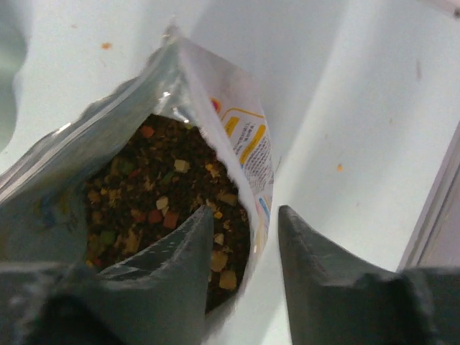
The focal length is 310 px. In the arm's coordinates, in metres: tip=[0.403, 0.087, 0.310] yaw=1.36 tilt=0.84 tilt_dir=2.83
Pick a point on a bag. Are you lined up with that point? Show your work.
Bag: pixel (26, 226)
Where the gripper would land if lowered straight down: (228, 182)
Gap right in the image: about -0.134 m
Gap up in the image: about -0.017 m
Image right, in the arm's axes = (cos(yaw), sin(yaw)) = (cos(1.36), sin(1.36)) = (0.209, 0.978)
Image up, in the arm's axes = (-sin(yaw), cos(yaw)) = (-0.978, 0.209)
Move = gap right * image right + gap up * image up = -0.134 * (0.209, 0.978) + (-0.017) * (-0.978, 0.209) = (-0.011, -0.135) m
Target = tip + move = (0.403, 0.087) + (-0.011, -0.135) = (0.392, -0.048) m
Distance to move = sqrt((-0.011)^2 + (-0.135)^2) = 0.135 m
Lined up (within 0.02 m)? 0.135 >= 0.02, so no
